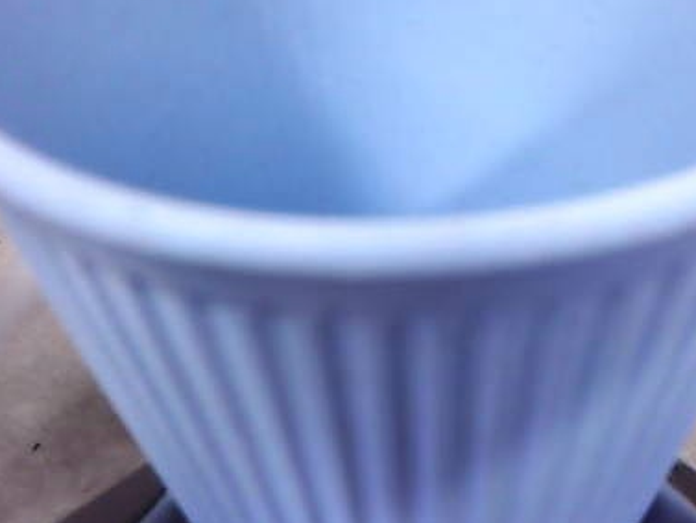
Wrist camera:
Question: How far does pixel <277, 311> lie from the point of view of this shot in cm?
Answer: ~5.0 cm

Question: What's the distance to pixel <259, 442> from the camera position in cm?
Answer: ~6.3 cm

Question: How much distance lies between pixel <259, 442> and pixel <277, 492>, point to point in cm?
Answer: ~0.8 cm

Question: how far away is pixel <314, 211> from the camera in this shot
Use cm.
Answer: ~12.7 cm

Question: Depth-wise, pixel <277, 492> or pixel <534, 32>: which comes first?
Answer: pixel <277, 492>

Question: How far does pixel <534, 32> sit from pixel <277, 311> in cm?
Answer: ~7.0 cm

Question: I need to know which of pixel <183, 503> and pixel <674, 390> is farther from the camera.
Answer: pixel <183, 503>

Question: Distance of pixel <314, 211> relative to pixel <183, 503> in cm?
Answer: ~5.4 cm

